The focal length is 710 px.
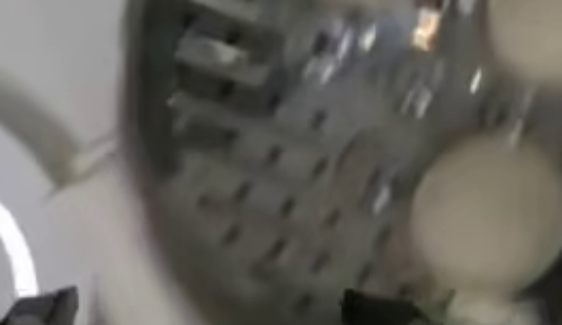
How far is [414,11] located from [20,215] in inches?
11.26

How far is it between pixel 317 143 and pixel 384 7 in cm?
7.5

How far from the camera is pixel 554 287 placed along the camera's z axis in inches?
14.06

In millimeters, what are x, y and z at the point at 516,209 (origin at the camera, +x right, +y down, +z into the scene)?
(109, 22, 351)

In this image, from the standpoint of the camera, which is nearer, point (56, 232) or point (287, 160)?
point (287, 160)

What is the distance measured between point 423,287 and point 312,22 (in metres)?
0.14

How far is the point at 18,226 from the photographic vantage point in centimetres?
46.3

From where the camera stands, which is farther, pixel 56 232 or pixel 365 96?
pixel 56 232

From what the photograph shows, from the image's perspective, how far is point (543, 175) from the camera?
35.6 centimetres

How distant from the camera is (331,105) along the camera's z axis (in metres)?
0.36

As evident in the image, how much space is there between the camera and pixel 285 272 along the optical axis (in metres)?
0.37

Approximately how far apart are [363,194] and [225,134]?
7.8cm

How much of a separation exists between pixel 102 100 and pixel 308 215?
0.18 metres

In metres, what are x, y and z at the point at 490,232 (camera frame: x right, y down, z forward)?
(0.098, 0.033, 0.352)

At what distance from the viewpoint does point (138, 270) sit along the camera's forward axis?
0.50 meters

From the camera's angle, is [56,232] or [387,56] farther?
[56,232]

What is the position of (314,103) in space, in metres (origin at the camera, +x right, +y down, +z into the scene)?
(0.016, -0.030, 0.363)

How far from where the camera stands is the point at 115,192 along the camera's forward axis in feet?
1.59

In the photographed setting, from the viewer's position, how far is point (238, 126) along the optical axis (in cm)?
35.7

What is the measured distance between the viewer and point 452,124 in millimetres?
372
